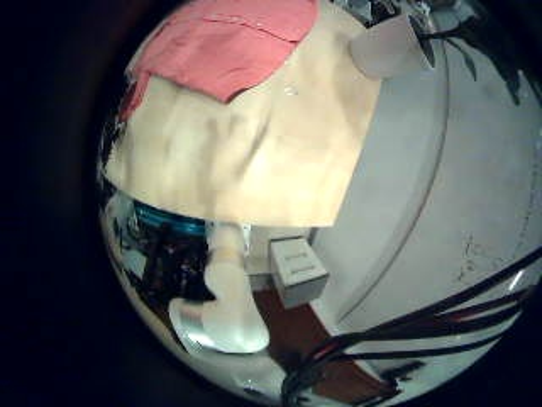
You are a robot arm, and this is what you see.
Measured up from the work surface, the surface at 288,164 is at 0.0 cm.
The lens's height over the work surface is 30.7 cm.
